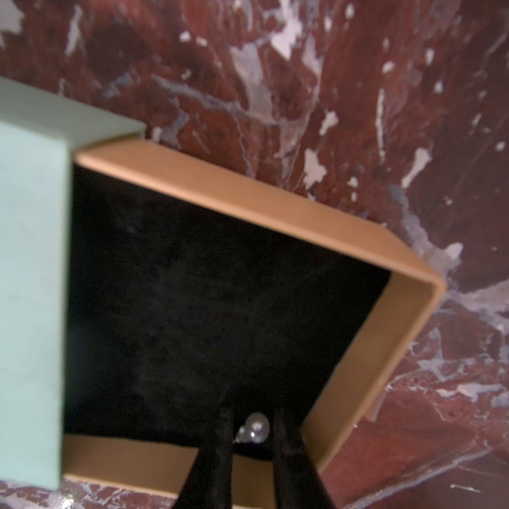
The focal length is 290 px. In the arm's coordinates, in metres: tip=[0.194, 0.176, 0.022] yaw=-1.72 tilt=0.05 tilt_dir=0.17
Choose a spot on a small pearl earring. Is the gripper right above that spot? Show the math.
Small pearl earring: pixel (256, 427)
Going straight down, the gripper lands at: (252, 419)
Gap right in the picture ≈ 0.001 m
Gap up in the picture ≈ 0.000 m
Picture right, in the arm's axes = (cos(yaw), sin(yaw)) = (cos(-1.72), sin(-1.72)) = (-0.149, -0.989)
Picture up, in the arm's axes = (-sin(yaw), cos(yaw)) = (0.989, -0.149)
Move = gap right · picture right + gap up · picture up = 0.001 · (-0.149, -0.989) + 0.000 · (0.989, -0.149) = (0.000, -0.001) m
New position = tip + move = (0.194, 0.176) + (0.000, -0.001) = (0.194, 0.175) m
Distance to move = √(0.000² + (-0.001)²) = 0.001 m
Lined up (within 0.02 m)? 0.001 < 0.02, so yes
